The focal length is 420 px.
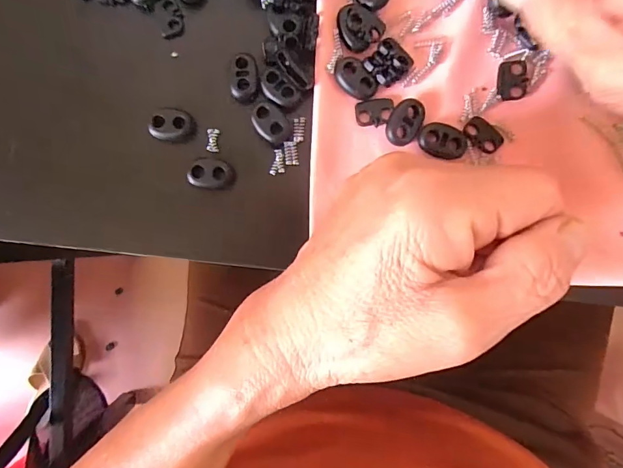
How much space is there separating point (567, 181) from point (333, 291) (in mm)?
131

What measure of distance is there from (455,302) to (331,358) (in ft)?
0.15

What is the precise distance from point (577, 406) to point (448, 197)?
1.196 ft

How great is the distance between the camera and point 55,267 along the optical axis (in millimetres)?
619

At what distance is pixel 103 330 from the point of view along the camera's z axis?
0.93 metres

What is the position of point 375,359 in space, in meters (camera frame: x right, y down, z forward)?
(0.020, 0.041, 0.138)

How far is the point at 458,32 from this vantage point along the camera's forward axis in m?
0.20

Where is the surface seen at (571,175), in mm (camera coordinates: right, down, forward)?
(118, -27, 204)

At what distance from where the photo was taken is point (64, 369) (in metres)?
0.63

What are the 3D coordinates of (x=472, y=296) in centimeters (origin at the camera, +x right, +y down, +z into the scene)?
(4.7, 1.8, 12.9)

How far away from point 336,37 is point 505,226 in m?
0.12

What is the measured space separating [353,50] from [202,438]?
182mm

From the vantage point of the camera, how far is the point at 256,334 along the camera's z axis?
0.16 metres

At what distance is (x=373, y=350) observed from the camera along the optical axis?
5.41 inches

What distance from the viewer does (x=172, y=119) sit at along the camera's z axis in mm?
195

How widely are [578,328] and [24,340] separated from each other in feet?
4.08

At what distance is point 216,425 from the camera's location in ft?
0.53

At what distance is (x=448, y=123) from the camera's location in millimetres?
201

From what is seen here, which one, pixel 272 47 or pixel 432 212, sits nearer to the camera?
pixel 432 212

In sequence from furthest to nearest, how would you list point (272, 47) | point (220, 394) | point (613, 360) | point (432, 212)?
point (613, 360) → point (272, 47) → point (220, 394) → point (432, 212)

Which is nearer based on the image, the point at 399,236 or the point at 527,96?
the point at 399,236

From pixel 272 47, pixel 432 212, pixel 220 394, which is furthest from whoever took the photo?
pixel 272 47

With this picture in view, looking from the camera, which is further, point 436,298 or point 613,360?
point 613,360
